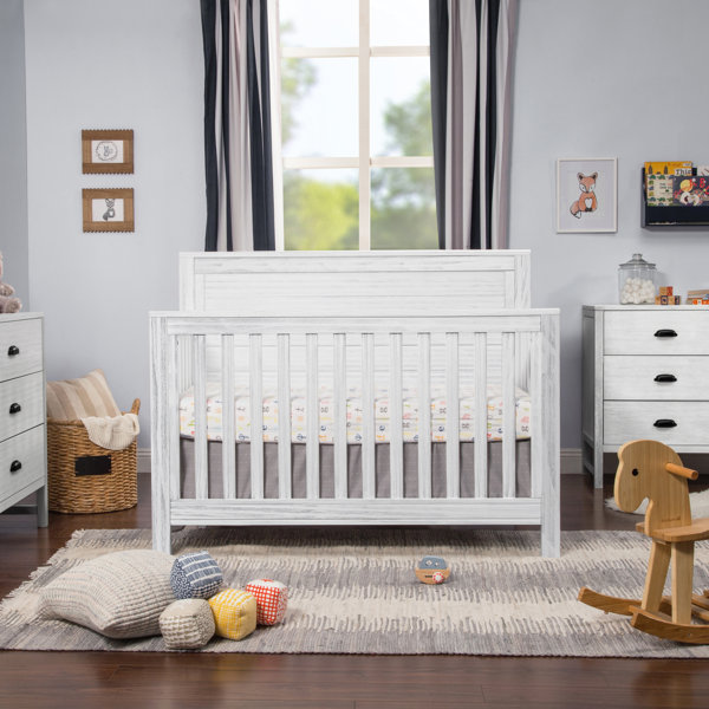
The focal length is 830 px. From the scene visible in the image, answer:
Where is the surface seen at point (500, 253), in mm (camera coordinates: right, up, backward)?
(536, 371, -3041)

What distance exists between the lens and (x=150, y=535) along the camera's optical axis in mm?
2592

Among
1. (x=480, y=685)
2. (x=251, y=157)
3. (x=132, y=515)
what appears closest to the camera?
(x=480, y=685)

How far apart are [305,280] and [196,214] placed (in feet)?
2.71

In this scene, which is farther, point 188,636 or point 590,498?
point 590,498

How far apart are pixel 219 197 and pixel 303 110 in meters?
0.61

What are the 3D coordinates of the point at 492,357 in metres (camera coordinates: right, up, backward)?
(0.51, -0.01, -3.05)

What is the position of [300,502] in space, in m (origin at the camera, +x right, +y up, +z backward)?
(-0.16, -0.43, -2.39)

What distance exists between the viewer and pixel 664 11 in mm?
3572

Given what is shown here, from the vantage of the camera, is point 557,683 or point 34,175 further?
point 34,175

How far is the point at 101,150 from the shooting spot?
3.62 m

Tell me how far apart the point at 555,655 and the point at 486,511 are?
705 millimetres

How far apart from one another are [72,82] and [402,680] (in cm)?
304

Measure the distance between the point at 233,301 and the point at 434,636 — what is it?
1674 mm

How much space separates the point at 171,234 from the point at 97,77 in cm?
75

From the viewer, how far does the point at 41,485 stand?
2.76 meters

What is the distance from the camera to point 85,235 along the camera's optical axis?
366cm

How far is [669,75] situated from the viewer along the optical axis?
141 inches

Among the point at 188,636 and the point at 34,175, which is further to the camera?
the point at 34,175

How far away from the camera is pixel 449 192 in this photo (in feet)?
11.6

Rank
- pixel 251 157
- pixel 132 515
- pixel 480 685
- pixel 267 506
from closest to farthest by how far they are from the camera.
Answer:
pixel 480 685, pixel 267 506, pixel 132 515, pixel 251 157

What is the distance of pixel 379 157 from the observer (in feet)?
12.4

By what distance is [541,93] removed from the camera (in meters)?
3.59
